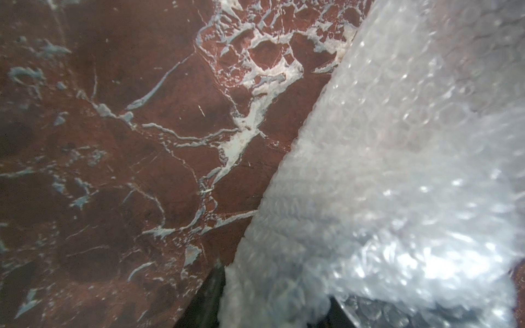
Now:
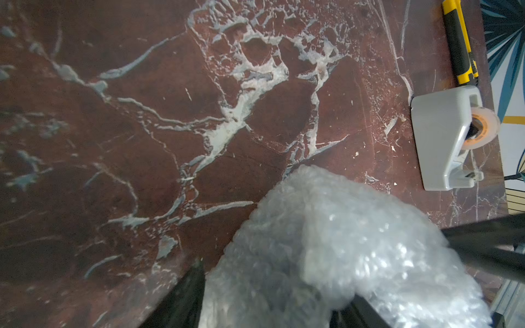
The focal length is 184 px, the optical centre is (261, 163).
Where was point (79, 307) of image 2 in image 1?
[126, 304]
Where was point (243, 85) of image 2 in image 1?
[254, 92]
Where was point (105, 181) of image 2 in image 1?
[137, 197]
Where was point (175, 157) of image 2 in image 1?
[194, 171]
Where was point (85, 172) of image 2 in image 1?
[122, 191]
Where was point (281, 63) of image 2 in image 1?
[294, 61]
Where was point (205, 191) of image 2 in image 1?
[224, 202]
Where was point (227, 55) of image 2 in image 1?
[236, 65]
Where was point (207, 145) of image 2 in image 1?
[222, 156]
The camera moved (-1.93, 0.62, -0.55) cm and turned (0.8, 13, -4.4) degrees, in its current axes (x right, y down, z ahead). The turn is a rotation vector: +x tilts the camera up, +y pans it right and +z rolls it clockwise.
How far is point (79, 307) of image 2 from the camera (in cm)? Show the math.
Same point in image 1: (126, 304)
Lens distortion: small, but non-square pixels can throw off triangulation
Depth by eye ≈ 9.9 cm
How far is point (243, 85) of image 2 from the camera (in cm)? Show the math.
Same point in image 1: (254, 92)
Lens distortion: small
With the camera's turn undone = (254, 92) rotated by (-0.8, -13, 4.4) degrees = (217, 91)
Shift in x = 217 − 243 = -26 px
Pixels from centre = 217 − 261 = -44 px
Depth = (focal length × move right − pixels from centre × move ahead) ÷ shift = (184 × (-1.93) − (-44) × (-0.55)) ÷ (-26) = (-355.12 − 24.2) ÷ (-26) = -379.32 ÷ (-26) = 14.6 cm
